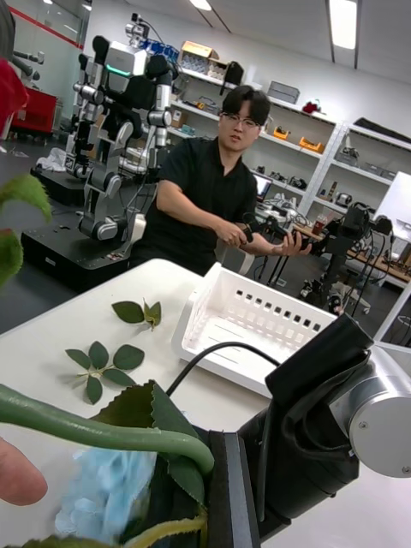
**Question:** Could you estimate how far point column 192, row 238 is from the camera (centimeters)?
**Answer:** 140.9 centimeters.

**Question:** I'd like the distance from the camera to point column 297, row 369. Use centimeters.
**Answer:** 28.7 centimeters.

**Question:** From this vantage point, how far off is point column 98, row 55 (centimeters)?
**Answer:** 202.8 centimeters.

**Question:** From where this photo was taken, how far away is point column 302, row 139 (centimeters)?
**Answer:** 518.2 centimeters.

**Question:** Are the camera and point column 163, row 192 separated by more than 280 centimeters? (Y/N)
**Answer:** N.

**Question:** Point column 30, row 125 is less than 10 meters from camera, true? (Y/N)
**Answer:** Y.

